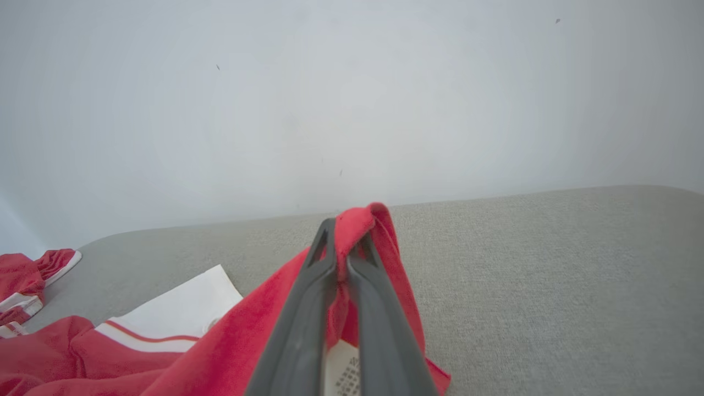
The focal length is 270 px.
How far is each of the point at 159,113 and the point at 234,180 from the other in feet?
0.69

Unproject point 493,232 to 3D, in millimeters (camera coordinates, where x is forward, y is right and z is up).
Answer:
(297, 155, -14)

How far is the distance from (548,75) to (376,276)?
0.53m

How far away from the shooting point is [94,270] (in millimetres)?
403

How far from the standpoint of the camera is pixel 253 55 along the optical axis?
0.48 meters

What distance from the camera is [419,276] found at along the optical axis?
25.7 cm

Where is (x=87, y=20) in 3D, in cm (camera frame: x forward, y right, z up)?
(49.8, -53.2, 39.9)

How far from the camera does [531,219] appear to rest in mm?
308

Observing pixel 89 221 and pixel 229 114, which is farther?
pixel 89 221

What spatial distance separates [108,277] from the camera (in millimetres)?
373

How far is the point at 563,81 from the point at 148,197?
0.94 meters

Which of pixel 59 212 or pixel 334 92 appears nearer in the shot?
pixel 334 92

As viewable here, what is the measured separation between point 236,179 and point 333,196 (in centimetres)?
23.1

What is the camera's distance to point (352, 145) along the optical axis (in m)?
0.54

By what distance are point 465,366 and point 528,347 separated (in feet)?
0.15

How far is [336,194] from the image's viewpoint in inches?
23.50

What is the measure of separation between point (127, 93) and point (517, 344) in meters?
0.80

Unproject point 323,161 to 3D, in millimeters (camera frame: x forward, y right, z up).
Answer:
(565, -62, 121)

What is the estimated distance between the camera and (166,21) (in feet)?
1.57

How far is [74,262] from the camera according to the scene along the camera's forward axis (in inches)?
17.72

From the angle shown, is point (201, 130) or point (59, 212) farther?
point (59, 212)

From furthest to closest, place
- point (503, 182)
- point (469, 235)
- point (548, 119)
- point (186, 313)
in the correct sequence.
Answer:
1. point (503, 182)
2. point (548, 119)
3. point (469, 235)
4. point (186, 313)

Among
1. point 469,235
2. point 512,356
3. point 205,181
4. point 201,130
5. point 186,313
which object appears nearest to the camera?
point 512,356
